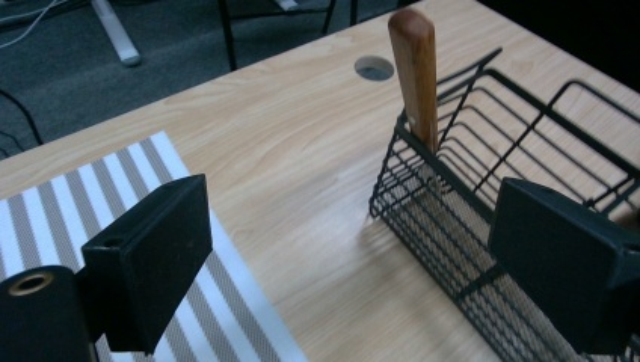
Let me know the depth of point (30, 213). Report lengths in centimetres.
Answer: 27.3 cm or so.
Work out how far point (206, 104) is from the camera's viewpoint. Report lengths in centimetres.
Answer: Somewhere near 35.3 cm.
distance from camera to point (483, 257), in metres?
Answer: Around 0.268 m.
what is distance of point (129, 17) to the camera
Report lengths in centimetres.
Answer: Estimated at 147.0 cm.
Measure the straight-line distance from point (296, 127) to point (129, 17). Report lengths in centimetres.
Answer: Around 156.5 cm, point to point.
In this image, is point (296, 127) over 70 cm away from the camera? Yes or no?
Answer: No
